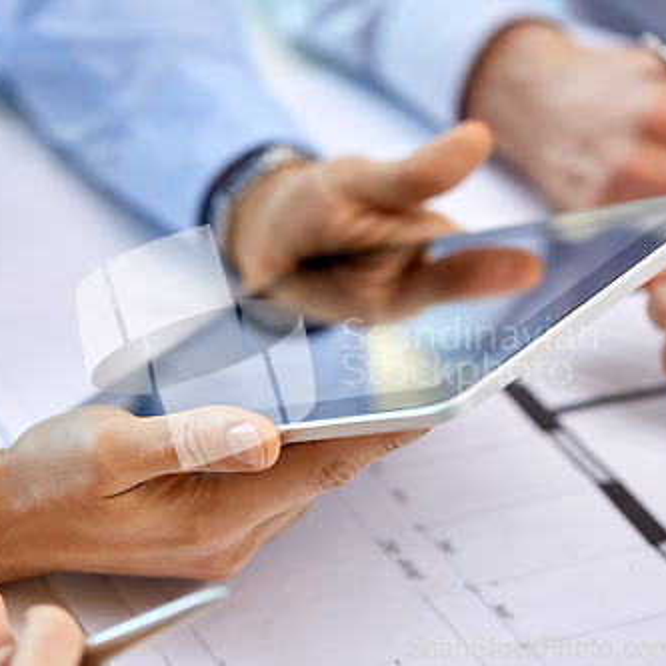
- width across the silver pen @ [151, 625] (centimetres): 0.8
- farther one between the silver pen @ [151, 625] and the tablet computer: tablet computer
